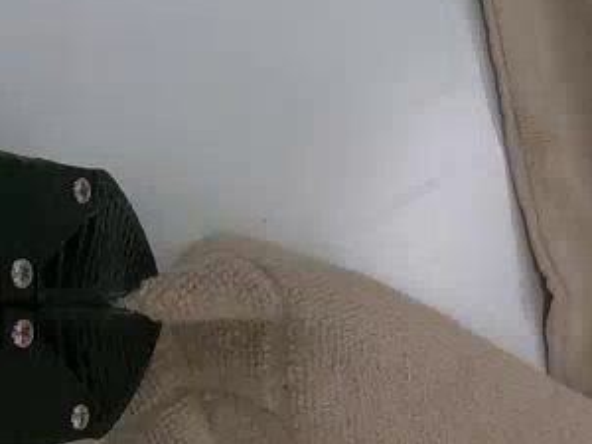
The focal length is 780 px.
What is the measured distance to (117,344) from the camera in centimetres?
16.2

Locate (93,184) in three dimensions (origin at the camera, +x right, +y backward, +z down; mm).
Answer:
(-39, -162, -7)

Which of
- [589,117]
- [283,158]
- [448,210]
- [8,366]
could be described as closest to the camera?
[8,366]

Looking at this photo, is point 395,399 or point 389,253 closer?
point 395,399

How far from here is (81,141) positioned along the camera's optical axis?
0.218m

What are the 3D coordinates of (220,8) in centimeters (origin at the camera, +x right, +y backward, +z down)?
(-2.2, -25.4, -6.5)

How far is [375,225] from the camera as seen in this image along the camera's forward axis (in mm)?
275

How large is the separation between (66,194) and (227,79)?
10.6cm

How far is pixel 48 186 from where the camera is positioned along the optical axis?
0.150 m

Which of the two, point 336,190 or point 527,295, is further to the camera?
point 527,295

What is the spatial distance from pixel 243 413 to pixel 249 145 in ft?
0.275

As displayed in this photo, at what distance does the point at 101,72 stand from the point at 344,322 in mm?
95

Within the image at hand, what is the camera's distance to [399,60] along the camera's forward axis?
11.74 inches

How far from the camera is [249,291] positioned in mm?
210

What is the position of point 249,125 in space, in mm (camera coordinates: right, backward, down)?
(-14, -251, -30)

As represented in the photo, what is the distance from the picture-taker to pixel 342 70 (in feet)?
0.916

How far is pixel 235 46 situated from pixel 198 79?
0.064 ft

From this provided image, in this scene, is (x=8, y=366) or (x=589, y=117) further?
(x=589, y=117)

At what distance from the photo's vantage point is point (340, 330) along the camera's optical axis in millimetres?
218

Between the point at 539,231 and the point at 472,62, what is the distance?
77 mm

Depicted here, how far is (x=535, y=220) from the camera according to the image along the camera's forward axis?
32.3 centimetres

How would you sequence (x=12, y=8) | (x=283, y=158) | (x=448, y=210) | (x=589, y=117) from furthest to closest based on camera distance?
(x=589, y=117), (x=448, y=210), (x=283, y=158), (x=12, y=8)

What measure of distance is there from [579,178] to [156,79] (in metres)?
0.200
